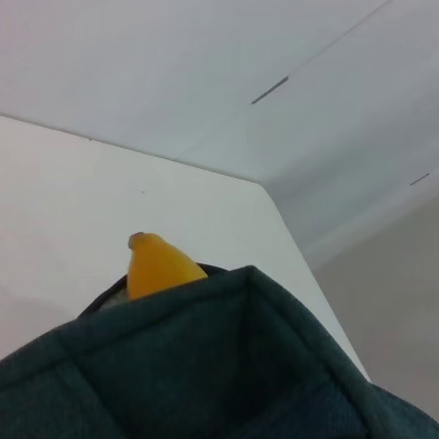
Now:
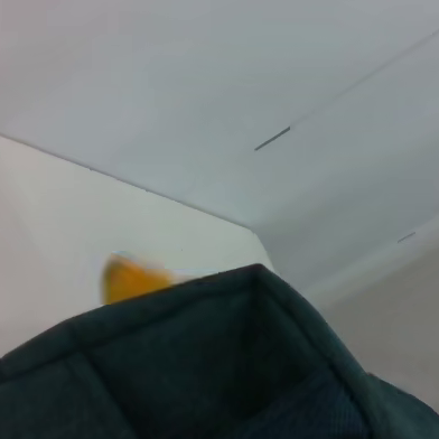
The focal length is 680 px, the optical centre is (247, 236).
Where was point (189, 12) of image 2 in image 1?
out of view
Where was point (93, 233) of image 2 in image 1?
[88, 205]
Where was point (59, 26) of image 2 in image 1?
out of view
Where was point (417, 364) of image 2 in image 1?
[436, 305]
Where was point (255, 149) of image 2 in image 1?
[255, 103]
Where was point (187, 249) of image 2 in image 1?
[190, 211]
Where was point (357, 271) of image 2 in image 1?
[372, 216]
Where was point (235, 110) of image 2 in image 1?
[230, 64]
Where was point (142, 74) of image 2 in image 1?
[125, 33]
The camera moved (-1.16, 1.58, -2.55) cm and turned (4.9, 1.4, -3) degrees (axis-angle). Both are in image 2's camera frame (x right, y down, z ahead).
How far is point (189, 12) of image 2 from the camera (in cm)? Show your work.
In image 1: out of view, so can't triangulate
Depth by eye ≈ 45.3 cm
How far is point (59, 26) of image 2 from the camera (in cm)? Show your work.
In image 1: out of view, so can't triangulate
Depth by eye ≈ 41.8 cm
